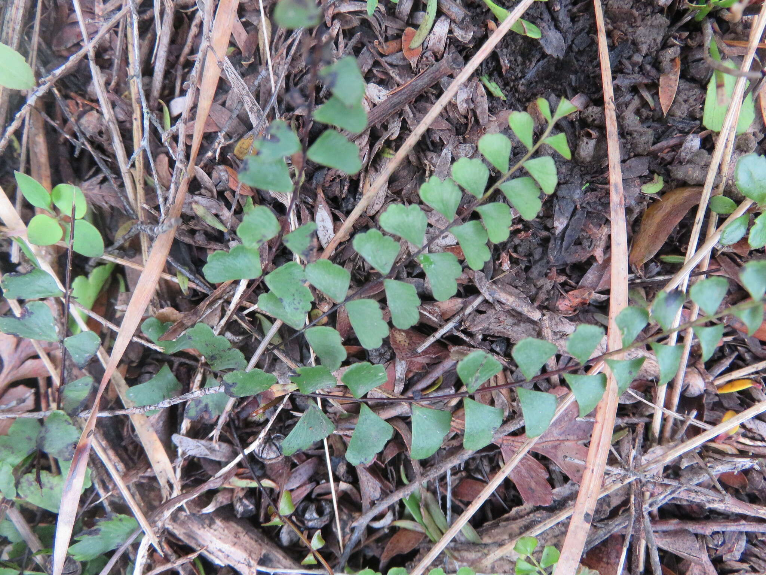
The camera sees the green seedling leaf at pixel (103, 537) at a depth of 11.9 centimeters.
